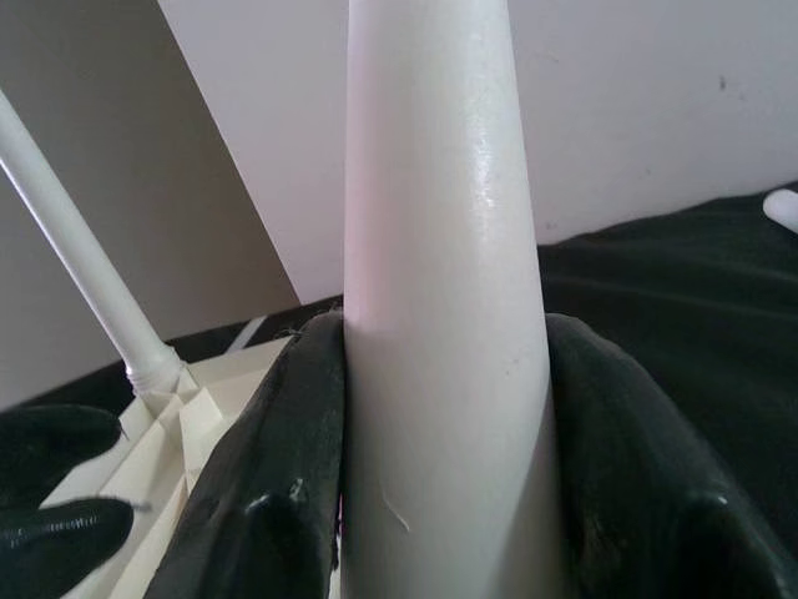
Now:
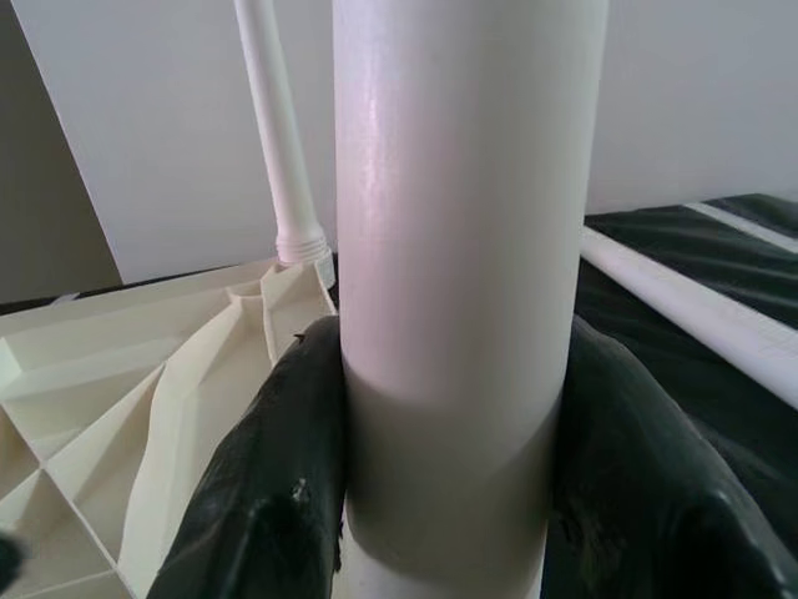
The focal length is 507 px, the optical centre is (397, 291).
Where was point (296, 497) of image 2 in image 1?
on the gripper
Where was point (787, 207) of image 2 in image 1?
out of view
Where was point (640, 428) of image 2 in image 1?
on the gripper
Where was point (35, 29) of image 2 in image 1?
[204, 91]
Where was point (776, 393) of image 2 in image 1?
out of view
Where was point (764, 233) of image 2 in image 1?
out of view
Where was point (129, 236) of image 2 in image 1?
[292, 263]
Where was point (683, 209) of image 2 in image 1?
out of view
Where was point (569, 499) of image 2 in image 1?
on the gripper
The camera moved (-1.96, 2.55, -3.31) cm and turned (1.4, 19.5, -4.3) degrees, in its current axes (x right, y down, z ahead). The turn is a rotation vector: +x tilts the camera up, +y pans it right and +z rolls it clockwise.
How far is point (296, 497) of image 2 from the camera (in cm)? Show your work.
Same point in image 1: it moves with the camera, so can't triangulate
Depth by eye ≈ 5.8 cm
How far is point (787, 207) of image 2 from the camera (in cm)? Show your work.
Same point in image 1: out of view, so can't triangulate
Depth by eye ≈ 53.2 cm
